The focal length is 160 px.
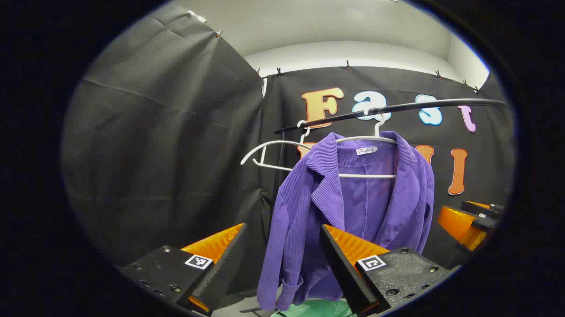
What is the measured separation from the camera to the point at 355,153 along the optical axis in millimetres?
313

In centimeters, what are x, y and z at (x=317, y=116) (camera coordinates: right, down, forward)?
(21.2, -28.3, 86.4)

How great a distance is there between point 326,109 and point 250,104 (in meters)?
0.50

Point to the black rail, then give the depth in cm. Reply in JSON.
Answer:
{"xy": [391, 109], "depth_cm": 27.7}

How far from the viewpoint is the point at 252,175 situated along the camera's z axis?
0.97m

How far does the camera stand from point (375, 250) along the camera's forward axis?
0.08 meters

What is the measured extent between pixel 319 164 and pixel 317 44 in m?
2.17

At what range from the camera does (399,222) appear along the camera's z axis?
0.22 m

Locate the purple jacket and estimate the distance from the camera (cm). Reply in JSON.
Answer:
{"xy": [358, 211], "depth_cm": 29.5}

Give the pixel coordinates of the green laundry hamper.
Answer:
(316,312)

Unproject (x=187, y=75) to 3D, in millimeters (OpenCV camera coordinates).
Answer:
(-422, -413, 474)

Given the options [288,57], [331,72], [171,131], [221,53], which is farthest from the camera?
[288,57]

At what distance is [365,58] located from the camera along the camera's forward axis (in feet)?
3.75

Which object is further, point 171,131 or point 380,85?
point 380,85

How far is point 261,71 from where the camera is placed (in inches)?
44.39

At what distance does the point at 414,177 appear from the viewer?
23.5cm

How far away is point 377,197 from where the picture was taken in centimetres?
28.6

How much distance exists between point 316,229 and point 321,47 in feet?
7.20

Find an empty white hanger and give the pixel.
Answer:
(272,156)

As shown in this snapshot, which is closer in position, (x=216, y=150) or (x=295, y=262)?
(x=295, y=262)

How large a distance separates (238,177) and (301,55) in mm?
1867
